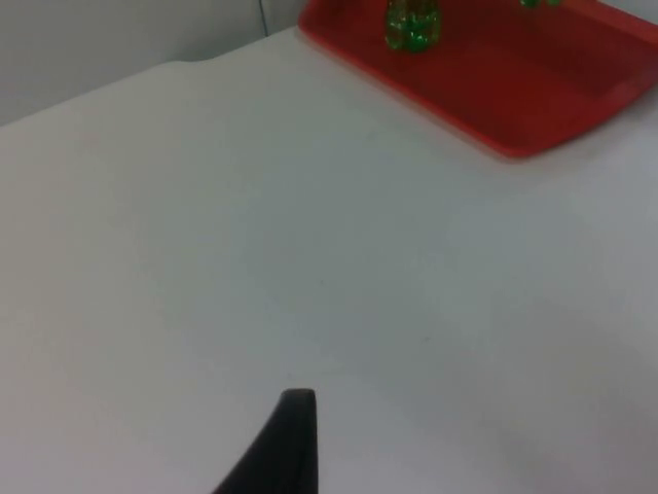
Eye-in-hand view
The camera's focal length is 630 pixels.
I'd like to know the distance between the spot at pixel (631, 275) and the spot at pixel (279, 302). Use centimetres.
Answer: They're about 26.8 cm apart.
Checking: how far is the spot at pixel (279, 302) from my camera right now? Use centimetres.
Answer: Around 49.3 cm.
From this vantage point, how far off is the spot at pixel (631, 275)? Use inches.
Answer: It's roughly 18.8 in from the lens.
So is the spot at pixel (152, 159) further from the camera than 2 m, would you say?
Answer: no
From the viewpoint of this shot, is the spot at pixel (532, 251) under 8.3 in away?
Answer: no
